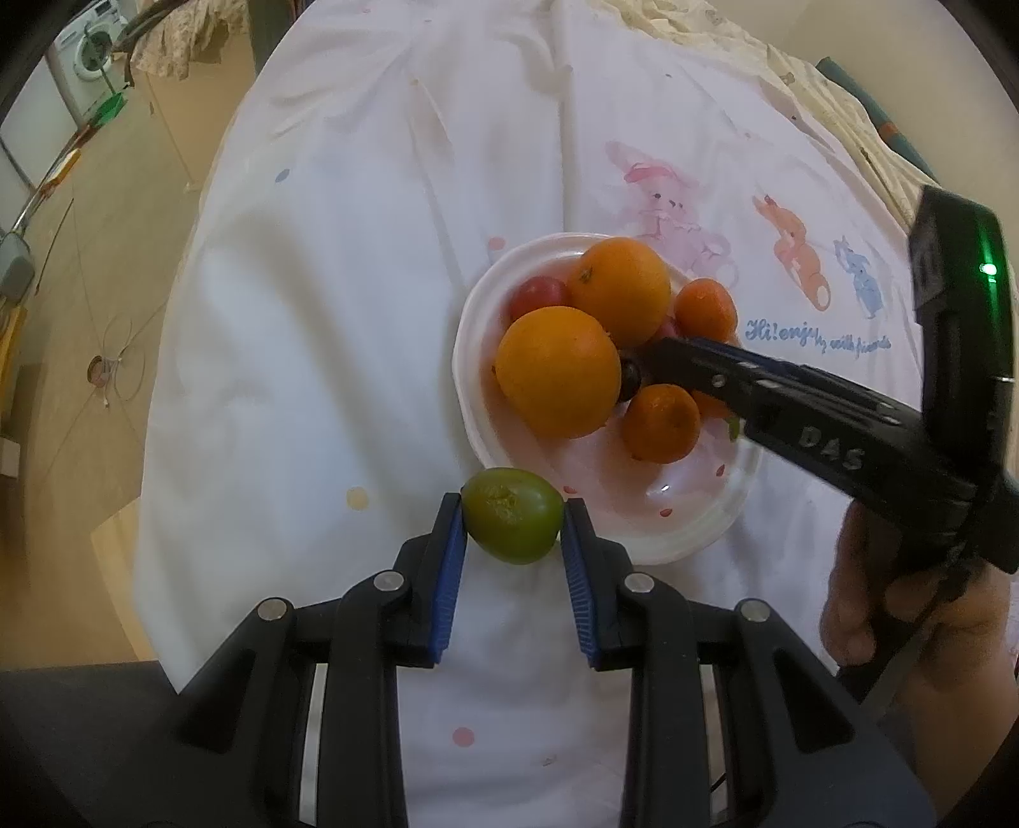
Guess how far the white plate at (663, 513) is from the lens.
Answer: Approximately 20.0 cm.
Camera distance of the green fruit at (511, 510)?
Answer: Approximately 11.0 cm.
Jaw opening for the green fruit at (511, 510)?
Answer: Approximately 3.2 cm.
